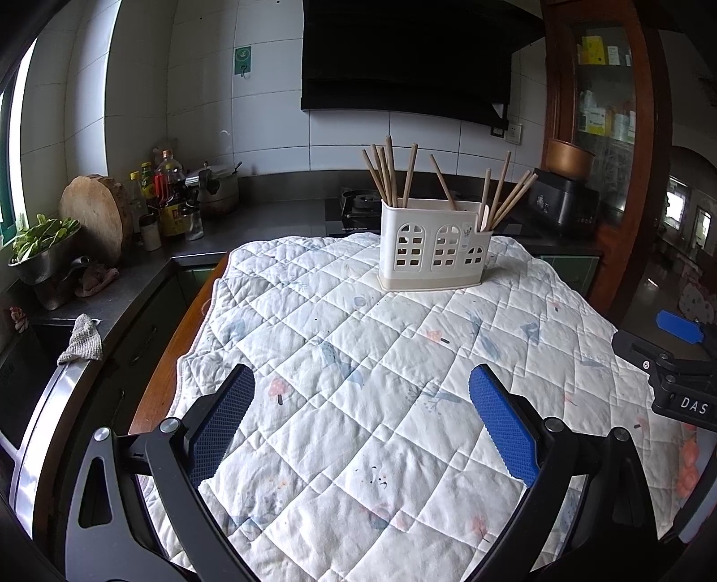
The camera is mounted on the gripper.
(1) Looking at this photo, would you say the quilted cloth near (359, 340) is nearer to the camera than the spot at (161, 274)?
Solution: yes
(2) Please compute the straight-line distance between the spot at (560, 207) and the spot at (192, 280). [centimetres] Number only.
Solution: 129.5
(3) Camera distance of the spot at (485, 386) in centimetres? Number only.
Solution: 9.5
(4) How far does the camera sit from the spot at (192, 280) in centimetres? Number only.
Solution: 68.2
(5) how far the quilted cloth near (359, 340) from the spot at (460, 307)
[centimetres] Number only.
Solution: 18.1
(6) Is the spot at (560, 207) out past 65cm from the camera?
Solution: yes
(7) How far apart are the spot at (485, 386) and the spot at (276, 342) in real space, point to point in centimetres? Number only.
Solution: 30.4
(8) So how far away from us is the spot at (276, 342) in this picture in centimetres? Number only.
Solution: 35.1
